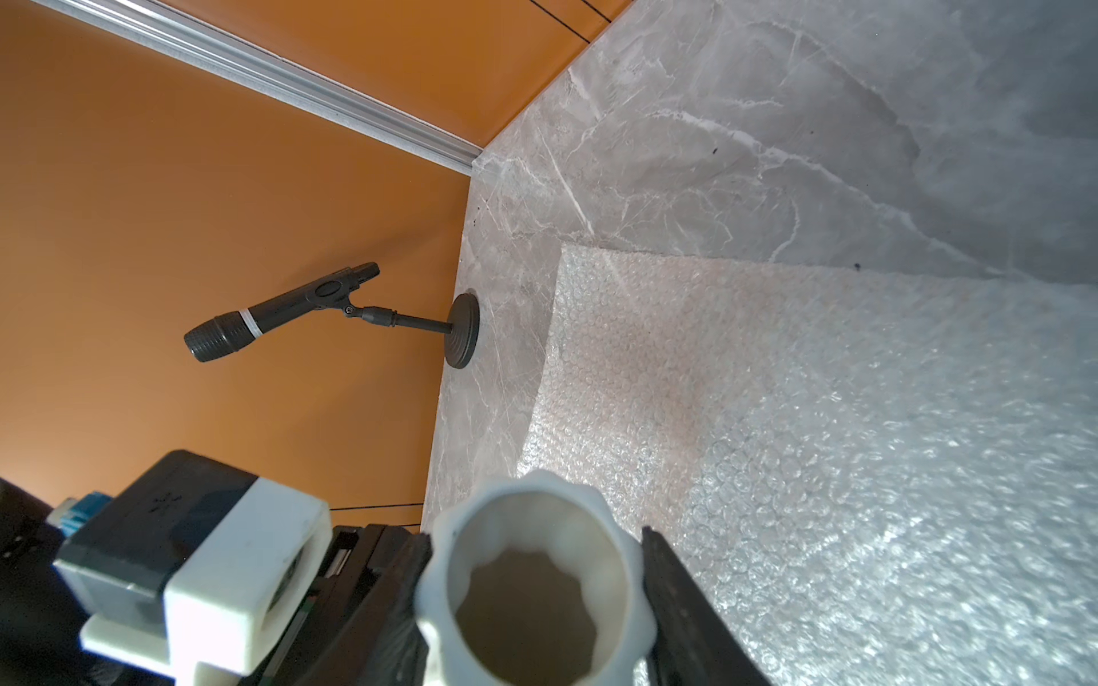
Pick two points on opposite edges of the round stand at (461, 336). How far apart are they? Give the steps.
True size: about 11.1 cm
Edges: (457, 368), (467, 293)
Size in the image = sqrt((467 - 457)^2 + (368 - 293)^2) = 76 px
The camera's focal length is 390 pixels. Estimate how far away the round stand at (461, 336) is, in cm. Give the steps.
Distance = focal length * true size / size in the image = 390 * 11.1 / 76 = 57.0 cm
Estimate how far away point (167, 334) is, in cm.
54.7
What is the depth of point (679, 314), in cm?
27.4
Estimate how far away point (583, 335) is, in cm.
36.4
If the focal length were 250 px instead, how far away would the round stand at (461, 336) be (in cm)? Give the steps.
Distance = focal length * true size / size in the image = 250 * 11.1 / 76 = 36.5 cm
